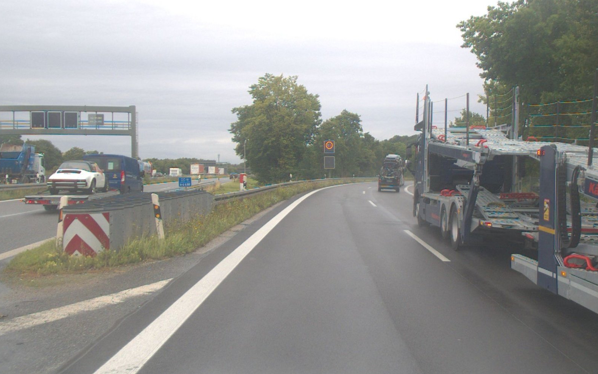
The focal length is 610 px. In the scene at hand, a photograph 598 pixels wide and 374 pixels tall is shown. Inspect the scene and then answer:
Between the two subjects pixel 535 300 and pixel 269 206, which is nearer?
pixel 535 300

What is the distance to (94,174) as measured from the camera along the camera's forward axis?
2459 centimetres

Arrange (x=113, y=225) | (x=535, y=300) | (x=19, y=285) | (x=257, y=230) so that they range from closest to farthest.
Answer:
(x=535, y=300)
(x=19, y=285)
(x=113, y=225)
(x=257, y=230)

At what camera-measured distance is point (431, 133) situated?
15.8 m

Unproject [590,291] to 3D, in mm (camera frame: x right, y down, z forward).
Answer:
(2960, 1012, 6121)

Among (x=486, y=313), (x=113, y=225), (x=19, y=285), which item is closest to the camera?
(x=486, y=313)

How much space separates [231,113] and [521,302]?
154 ft

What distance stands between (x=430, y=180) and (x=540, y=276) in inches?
328

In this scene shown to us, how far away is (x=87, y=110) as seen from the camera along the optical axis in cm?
7141

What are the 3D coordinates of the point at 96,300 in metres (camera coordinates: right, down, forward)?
(-2.39, 1.27, 7.36)

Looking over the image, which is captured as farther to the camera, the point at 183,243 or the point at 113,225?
the point at 183,243

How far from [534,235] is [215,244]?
622 centimetres

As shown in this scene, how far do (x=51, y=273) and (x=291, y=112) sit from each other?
4593cm

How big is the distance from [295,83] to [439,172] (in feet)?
118

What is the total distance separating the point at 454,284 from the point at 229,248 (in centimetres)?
476

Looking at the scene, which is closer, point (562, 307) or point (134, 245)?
point (562, 307)

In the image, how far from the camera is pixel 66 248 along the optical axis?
9958mm

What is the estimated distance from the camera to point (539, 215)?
10586mm

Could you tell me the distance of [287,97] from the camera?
5002cm

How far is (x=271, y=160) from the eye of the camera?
58.1 metres

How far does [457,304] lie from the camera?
7.33 meters

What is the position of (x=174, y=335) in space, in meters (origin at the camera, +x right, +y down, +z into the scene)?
(-1.16, 1.32, 5.80)

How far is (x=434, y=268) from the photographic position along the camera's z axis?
1022 centimetres
